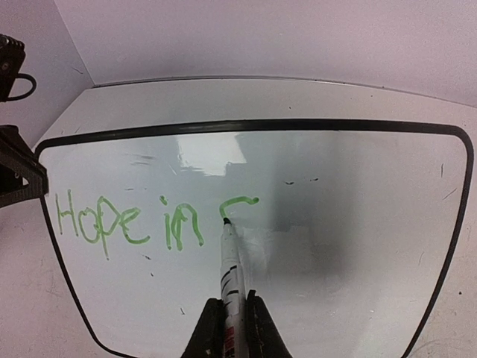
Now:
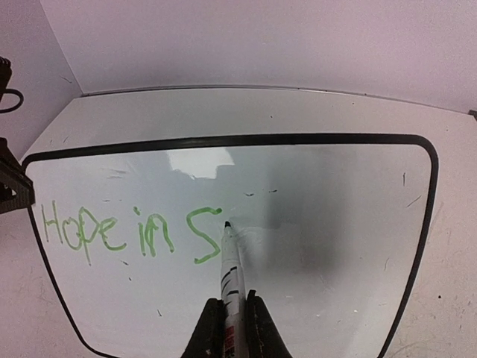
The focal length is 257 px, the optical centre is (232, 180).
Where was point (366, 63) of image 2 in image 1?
[384, 56]
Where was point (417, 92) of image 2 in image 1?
[435, 86]
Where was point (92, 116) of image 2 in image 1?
[104, 107]
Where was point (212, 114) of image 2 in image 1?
[229, 104]
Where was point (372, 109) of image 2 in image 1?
[390, 102]
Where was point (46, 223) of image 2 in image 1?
[60, 214]
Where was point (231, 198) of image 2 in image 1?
[269, 186]
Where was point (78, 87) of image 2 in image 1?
[89, 78]
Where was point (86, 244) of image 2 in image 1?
[105, 237]
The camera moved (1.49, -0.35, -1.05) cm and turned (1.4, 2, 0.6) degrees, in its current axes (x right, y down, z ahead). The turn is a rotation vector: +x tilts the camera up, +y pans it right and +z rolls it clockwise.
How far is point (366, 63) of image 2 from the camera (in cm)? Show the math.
Match in image 1: (384, 56)
Lens distortion: too large to triangulate
Depth by eye ≈ 44.5 cm
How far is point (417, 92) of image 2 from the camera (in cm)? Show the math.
Match in image 1: (435, 86)
Lens distortion: too large to triangulate
Depth by eye ≈ 44.1 cm
